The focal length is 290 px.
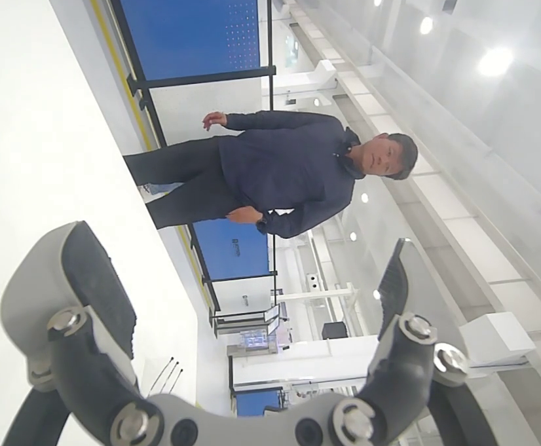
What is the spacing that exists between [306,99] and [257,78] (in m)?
3.614

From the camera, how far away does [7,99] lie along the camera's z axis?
8.68 inches

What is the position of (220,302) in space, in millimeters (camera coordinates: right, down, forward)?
(-550, 833, 3062)

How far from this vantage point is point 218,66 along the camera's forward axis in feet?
5.708

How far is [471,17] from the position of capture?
2.963 metres

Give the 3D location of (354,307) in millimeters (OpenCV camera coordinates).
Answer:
(1274, 1310, 4834)

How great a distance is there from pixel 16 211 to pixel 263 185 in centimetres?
104.3

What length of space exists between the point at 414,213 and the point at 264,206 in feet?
12.170

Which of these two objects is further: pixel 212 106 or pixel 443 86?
pixel 443 86

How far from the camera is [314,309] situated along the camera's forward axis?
4875 millimetres

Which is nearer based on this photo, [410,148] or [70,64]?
[70,64]

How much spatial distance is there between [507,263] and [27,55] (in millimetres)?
4233

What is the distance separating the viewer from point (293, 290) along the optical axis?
501.3cm

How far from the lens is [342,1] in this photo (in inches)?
188.43

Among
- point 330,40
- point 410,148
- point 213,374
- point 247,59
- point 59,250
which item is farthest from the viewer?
point 330,40

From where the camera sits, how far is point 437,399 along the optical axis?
0.271ft

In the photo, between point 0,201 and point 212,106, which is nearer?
point 0,201

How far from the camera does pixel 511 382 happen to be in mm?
3280

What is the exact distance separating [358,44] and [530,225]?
11.288ft

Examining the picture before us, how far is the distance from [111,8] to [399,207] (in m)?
4.344

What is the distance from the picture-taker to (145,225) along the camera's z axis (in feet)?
1.806

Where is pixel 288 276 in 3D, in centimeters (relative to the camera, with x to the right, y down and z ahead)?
(26.8, 91.3, 513.5)

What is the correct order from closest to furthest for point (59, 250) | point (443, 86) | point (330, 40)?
point (59, 250) < point (443, 86) < point (330, 40)
